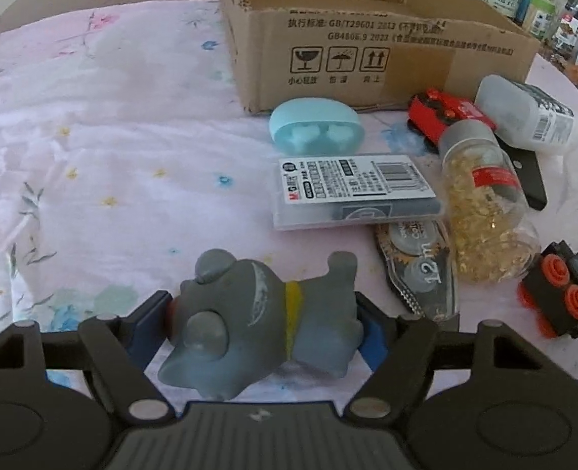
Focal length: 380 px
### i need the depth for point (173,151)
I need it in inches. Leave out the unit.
8.5

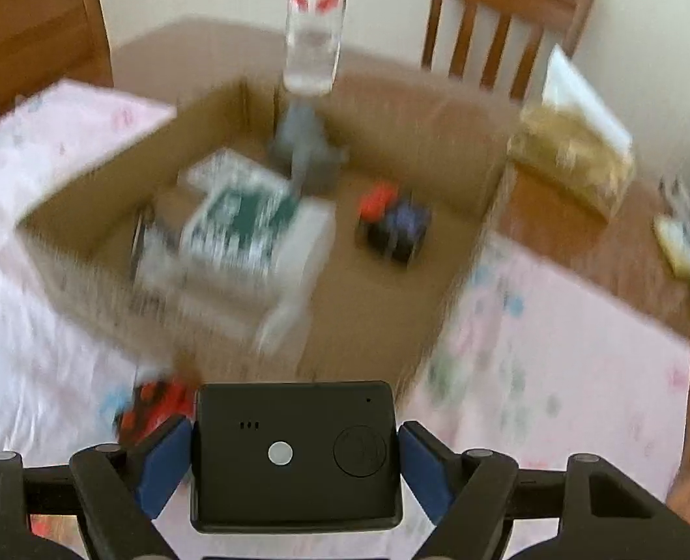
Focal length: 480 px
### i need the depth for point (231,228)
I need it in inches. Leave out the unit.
11.4

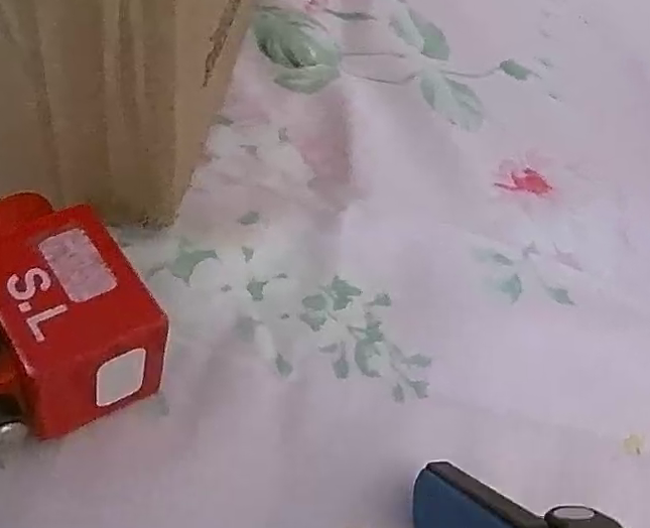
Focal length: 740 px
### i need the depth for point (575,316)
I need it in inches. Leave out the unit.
7.6

